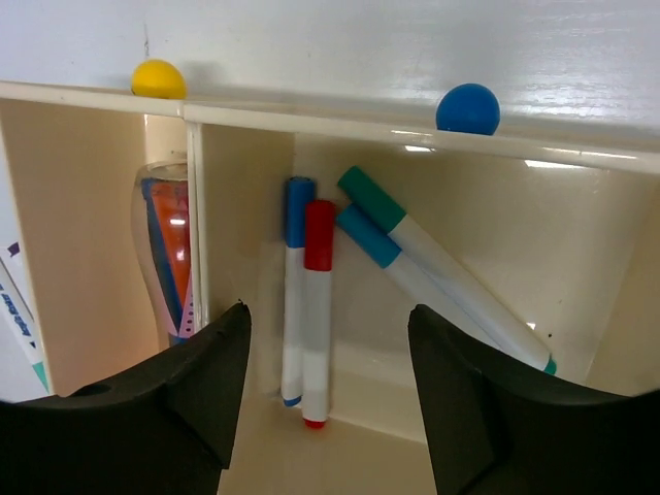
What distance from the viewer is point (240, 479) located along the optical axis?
18.5 cm

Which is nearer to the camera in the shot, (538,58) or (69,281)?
(538,58)

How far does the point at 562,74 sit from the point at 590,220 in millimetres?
54

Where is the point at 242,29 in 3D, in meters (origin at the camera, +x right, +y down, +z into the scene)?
(-0.040, -0.093, 0.168)

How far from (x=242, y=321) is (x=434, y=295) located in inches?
3.40

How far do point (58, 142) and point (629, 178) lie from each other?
0.689 feet

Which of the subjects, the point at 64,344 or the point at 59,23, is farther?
the point at 59,23

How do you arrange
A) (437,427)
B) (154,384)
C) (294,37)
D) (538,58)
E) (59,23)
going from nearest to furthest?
(154,384) → (437,427) → (538,58) → (294,37) → (59,23)

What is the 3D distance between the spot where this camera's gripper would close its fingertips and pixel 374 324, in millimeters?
51

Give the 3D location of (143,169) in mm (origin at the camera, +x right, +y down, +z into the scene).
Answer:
(-76, -33, 159)

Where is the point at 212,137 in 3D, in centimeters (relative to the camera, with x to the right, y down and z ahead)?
(-3.7, -3.4, 11.9)

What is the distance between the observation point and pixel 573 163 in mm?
88

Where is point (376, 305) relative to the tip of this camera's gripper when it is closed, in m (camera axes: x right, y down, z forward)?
(0.021, 0.003, 0.042)

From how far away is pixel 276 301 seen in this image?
19.4 cm

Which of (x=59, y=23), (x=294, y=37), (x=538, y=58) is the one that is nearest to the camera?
(x=538, y=58)

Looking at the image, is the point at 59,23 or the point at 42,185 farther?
the point at 59,23

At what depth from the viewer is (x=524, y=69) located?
0.14 metres

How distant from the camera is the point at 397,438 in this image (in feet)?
0.70

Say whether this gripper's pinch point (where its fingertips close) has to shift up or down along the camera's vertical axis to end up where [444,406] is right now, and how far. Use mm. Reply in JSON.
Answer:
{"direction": "down", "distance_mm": 18}

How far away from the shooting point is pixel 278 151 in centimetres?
16.3

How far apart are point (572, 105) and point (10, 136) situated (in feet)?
0.64

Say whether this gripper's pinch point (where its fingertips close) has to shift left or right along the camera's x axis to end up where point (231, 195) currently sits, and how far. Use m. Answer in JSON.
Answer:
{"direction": "left", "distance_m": 0.033}

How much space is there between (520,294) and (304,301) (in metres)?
0.10

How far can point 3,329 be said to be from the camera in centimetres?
28.6

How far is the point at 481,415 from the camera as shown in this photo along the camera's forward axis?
3.06 inches

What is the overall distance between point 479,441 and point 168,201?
0.13 meters

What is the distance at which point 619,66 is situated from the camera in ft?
0.45
